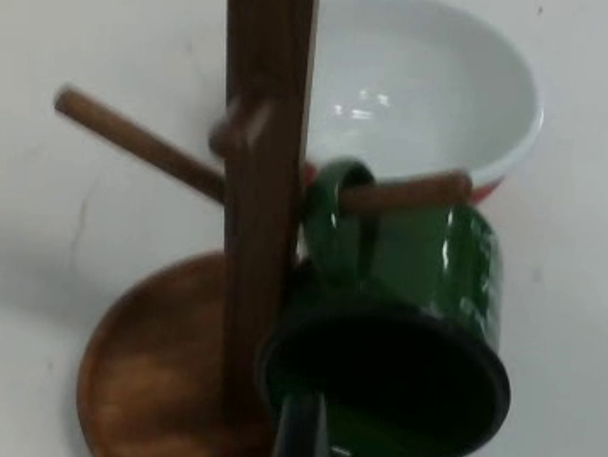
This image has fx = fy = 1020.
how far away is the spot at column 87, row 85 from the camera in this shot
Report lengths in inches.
22.7 inches
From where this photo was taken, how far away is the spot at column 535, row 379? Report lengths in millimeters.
483 millimeters
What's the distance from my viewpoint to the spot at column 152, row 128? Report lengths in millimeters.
562 millimeters
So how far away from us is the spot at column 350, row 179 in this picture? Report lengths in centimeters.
35.1 centimeters
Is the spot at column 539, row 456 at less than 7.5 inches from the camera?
no
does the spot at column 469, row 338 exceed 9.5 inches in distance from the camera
yes
